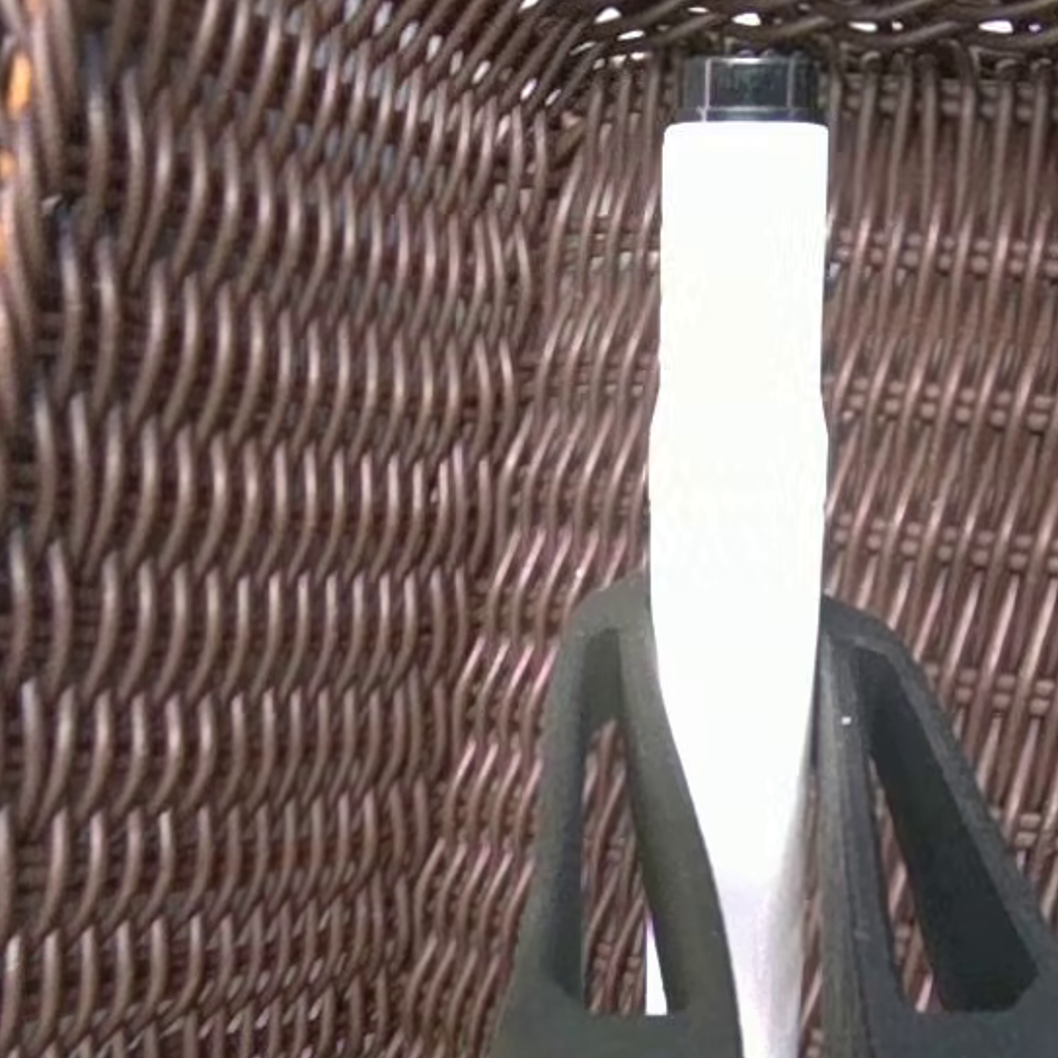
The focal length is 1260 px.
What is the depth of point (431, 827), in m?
0.25
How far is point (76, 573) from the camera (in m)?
0.18
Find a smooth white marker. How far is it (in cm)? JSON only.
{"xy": [733, 474], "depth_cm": 11.4}
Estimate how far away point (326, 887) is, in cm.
23.5
